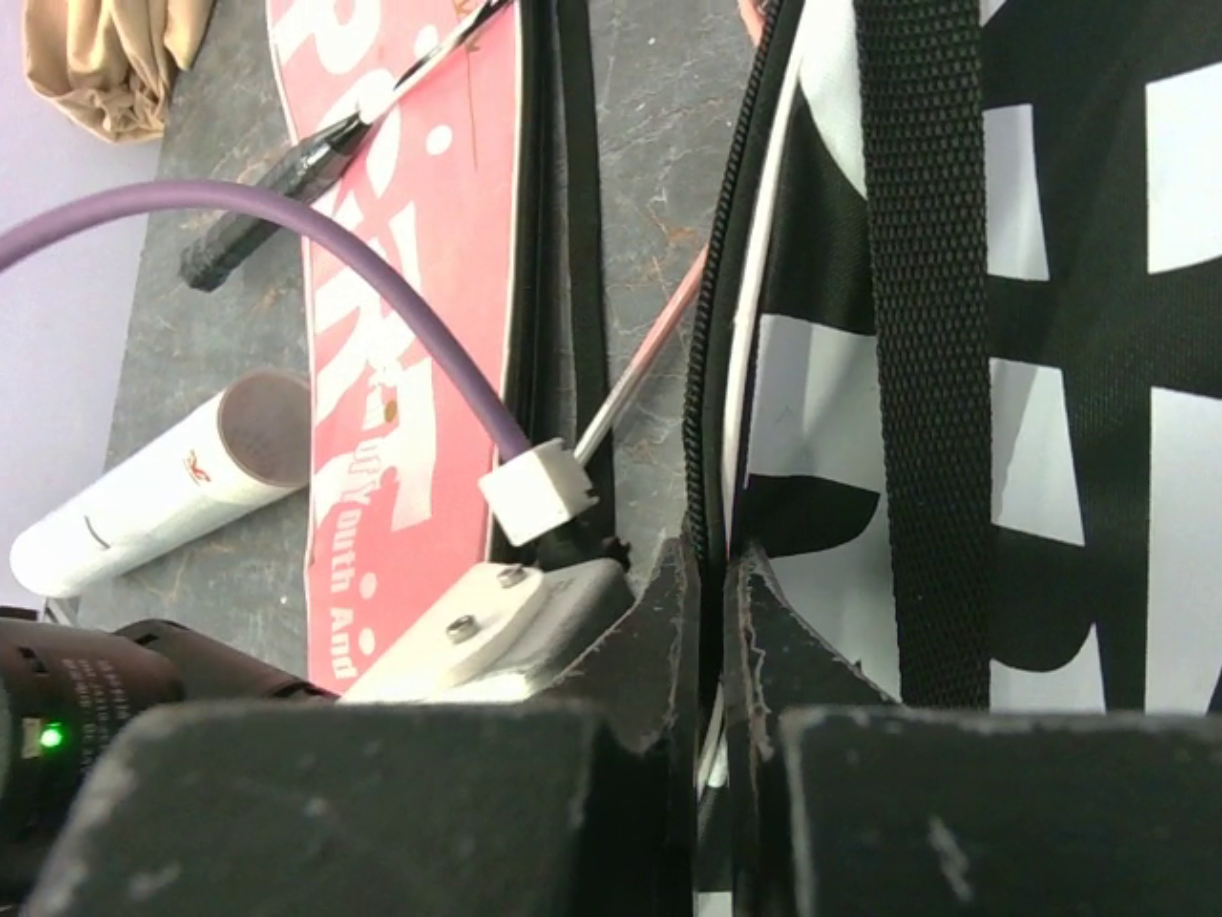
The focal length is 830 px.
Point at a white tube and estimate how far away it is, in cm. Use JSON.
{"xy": [220, 467], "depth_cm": 42.9}
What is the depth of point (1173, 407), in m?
0.185
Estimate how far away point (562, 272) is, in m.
0.359
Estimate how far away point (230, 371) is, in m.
0.571
